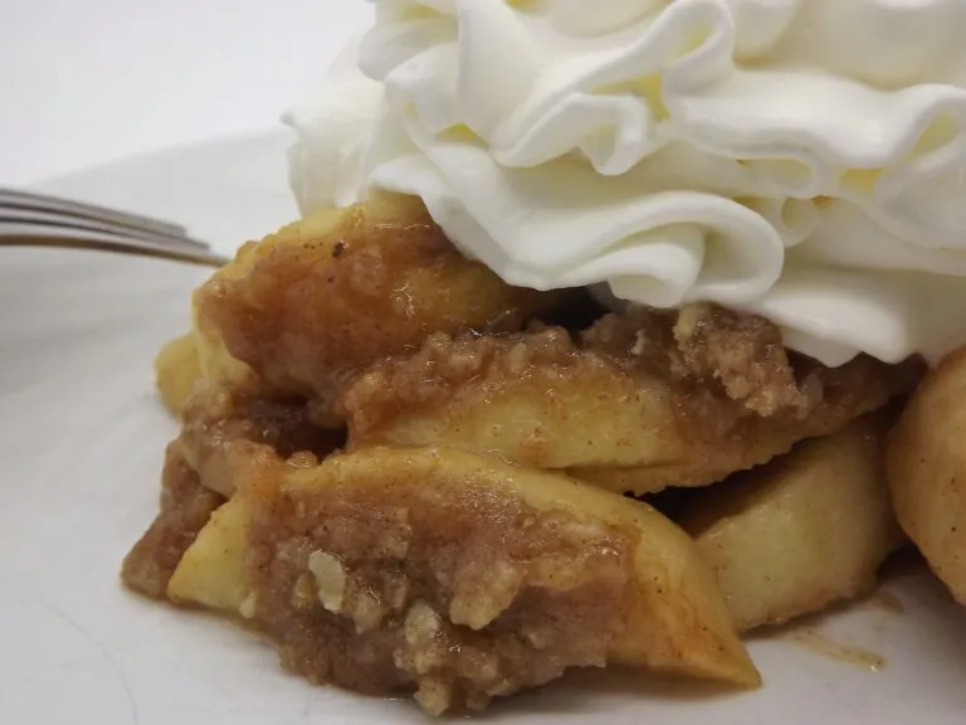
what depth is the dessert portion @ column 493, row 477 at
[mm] 213 millimeters.
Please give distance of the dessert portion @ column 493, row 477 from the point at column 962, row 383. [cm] 6 centimeters.
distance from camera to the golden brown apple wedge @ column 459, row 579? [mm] 210 millimeters.
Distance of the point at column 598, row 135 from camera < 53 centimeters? Yep.
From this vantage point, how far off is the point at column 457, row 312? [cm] 23 centimeters.
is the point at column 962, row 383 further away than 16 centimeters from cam Yep.
